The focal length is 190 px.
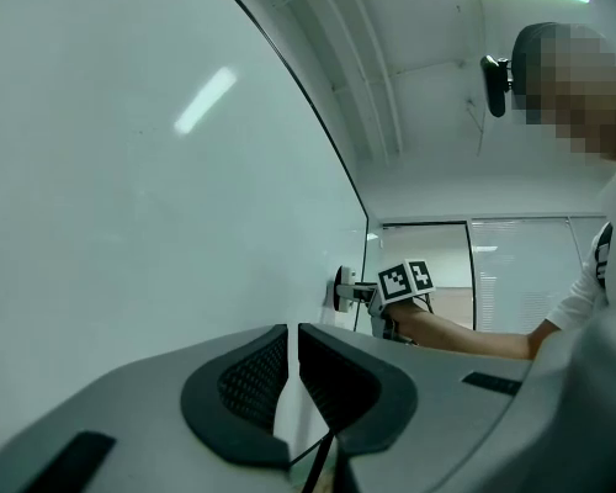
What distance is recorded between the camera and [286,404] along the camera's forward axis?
0.309 metres

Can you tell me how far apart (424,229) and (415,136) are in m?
1.240

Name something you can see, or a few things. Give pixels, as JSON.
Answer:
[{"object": "board", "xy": [77, 170]}]

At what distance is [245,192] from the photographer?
0.241 meters

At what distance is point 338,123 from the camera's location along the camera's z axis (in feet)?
6.215

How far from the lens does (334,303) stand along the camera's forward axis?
450 mm

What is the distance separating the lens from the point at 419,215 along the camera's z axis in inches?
76.79

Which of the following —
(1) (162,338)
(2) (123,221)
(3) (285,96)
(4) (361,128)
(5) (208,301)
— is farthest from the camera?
(4) (361,128)

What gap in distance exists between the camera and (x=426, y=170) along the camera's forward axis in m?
2.072

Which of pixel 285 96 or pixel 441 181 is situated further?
pixel 441 181

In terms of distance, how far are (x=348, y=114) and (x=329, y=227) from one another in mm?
2256

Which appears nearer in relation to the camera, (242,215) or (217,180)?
(217,180)

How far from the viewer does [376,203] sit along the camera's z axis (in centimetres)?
222.4

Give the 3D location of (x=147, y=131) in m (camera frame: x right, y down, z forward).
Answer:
(-0.155, -0.113, 0.124)

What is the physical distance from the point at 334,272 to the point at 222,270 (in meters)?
0.345

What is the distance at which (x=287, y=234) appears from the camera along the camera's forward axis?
12.75 inches

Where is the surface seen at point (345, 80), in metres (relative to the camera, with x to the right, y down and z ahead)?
(0.464, -1.807, 1.620)

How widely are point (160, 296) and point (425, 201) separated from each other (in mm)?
2428
